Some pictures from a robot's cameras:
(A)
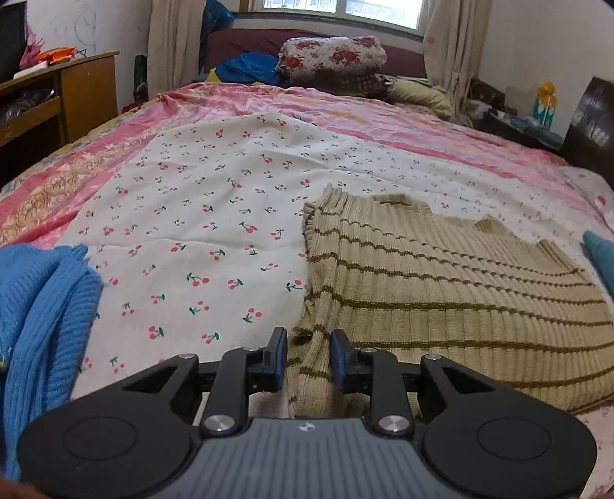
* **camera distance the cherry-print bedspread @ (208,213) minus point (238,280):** 7.0 cm
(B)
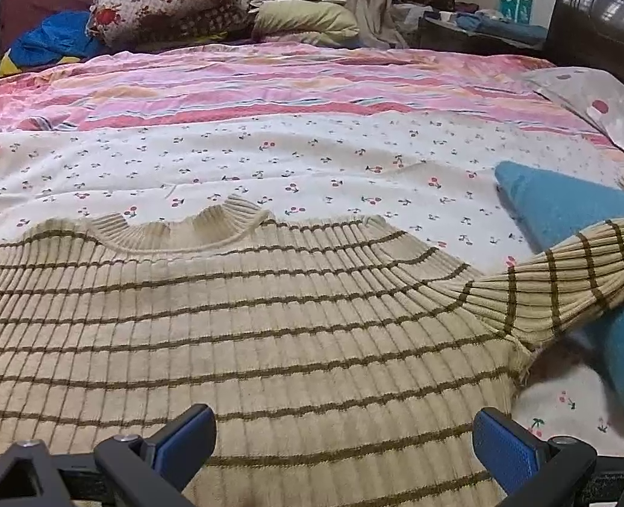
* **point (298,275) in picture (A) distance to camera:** 22.8 cm
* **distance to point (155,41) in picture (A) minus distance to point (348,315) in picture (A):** 133.1 cm
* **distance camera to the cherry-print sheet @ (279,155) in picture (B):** 51.4 cm
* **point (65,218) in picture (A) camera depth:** 27.0 cm
